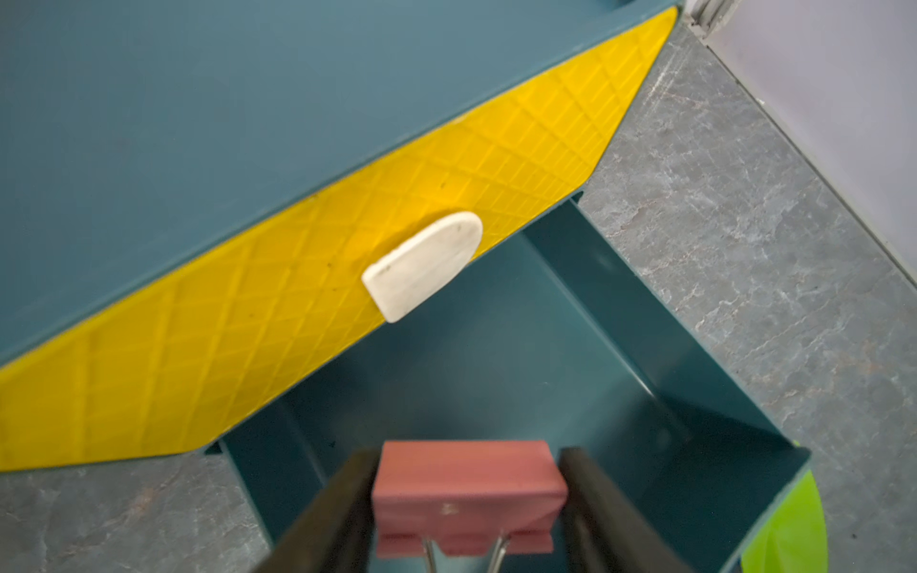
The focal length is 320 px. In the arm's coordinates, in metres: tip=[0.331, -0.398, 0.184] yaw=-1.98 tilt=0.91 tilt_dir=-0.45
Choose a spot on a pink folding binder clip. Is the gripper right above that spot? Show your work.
Pink folding binder clip: at (466, 496)
Where the gripper would land: (461, 464)
Gap right in the picture ~ 0.000 m
Gap up in the picture ~ -0.004 m
Picture right, in the arm's axes = (cos(yaw), sin(yaw)) = (cos(-1.98), sin(-1.98)) = (-0.398, -0.917)
Picture up, in the arm's axes = (-sin(yaw), cos(yaw)) = (0.917, -0.398)
Move = gap right * picture right + gap up * picture up = 0.000 * (-0.398, -0.917) + (-0.004) * (0.917, -0.398) = (-0.004, 0.002) m
New position = tip + move = (0.331, -0.398) + (-0.004, 0.002) = (0.327, -0.396) m
Distance to move = sqrt((-0.004)**2 + 0.002**2) = 0.004 m
Lined up (within 0.02 m)? 0.004 < 0.02, so yes
